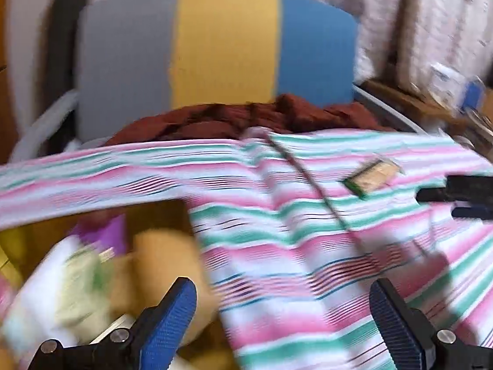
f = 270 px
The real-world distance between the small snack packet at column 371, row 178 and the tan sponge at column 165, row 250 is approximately 32.8 centimetres.
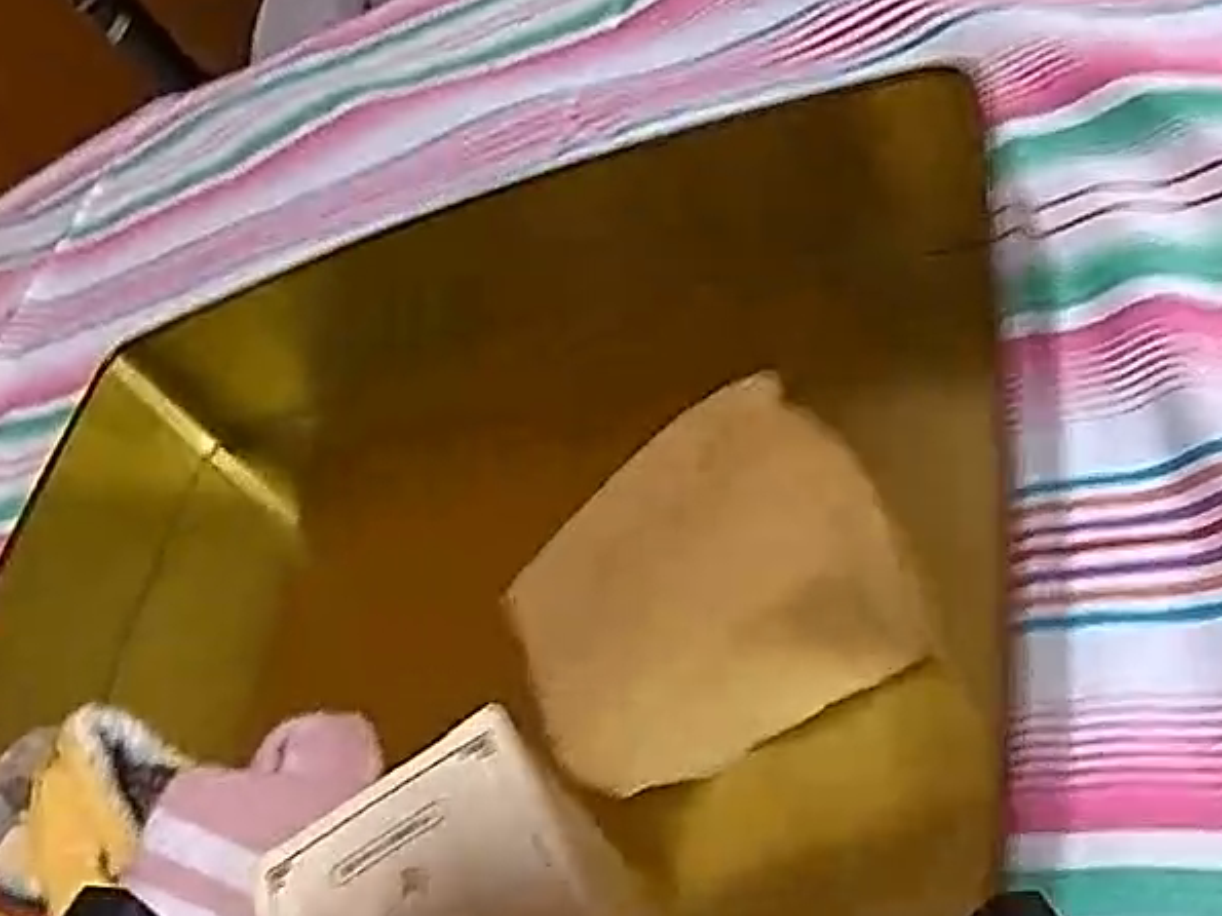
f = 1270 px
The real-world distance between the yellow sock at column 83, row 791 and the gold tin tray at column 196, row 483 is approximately 15.6 centimetres.
